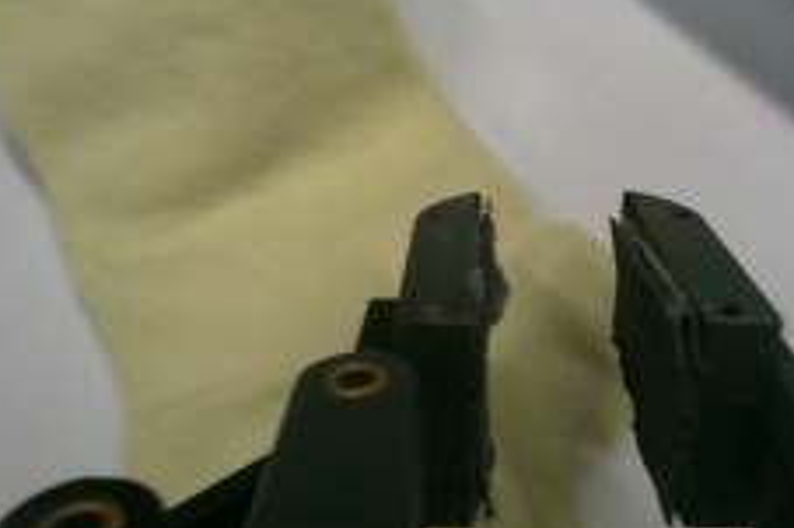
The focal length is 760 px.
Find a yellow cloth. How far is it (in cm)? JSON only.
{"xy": [246, 138], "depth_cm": 14.2}
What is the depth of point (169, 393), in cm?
11.5
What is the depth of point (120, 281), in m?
0.131
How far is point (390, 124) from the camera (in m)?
0.154
